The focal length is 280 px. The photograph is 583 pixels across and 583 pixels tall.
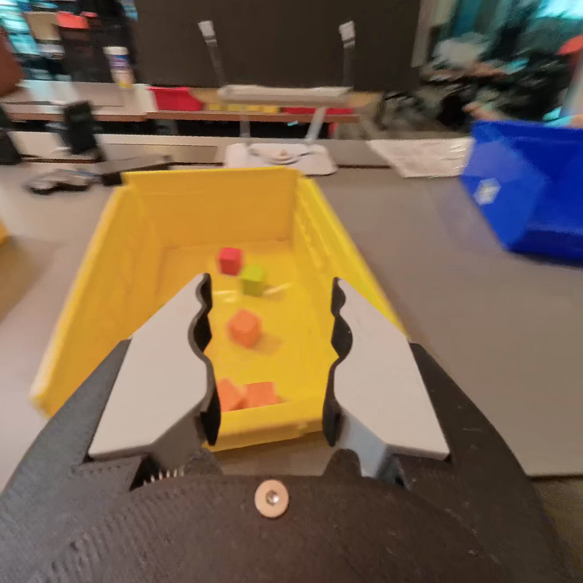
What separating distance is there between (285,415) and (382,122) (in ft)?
16.656

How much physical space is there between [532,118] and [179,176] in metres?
2.661

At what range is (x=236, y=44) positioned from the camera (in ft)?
1.485

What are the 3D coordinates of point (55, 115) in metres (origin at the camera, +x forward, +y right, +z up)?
(1.520, -1.289, 0.957)

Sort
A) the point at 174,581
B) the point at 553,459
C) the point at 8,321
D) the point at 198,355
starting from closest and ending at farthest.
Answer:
the point at 174,581, the point at 198,355, the point at 553,459, the point at 8,321

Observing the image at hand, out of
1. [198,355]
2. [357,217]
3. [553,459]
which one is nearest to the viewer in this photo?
[198,355]

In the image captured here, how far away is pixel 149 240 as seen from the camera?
348mm

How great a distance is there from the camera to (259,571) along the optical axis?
4.0 centimetres

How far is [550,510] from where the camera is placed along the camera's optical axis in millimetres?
1029

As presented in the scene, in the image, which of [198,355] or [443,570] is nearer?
[443,570]

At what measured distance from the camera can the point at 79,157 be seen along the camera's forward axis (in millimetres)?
573

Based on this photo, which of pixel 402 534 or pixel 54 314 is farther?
pixel 54 314

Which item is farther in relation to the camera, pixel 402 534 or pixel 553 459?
pixel 553 459

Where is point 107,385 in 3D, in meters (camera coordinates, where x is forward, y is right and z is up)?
(0.072, -0.050, -0.025)

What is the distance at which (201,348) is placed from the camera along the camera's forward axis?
87 mm

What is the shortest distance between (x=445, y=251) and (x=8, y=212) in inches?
26.19

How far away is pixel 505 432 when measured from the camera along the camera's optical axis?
0.793ft

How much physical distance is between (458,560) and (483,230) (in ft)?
1.740

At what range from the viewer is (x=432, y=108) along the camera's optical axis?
191.70 inches

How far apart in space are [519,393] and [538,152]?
54.7 centimetres

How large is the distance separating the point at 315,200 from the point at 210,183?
13.1 centimetres

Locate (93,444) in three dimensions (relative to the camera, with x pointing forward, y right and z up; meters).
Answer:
(0.058, -0.044, -0.034)

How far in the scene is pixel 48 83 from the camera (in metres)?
1.965
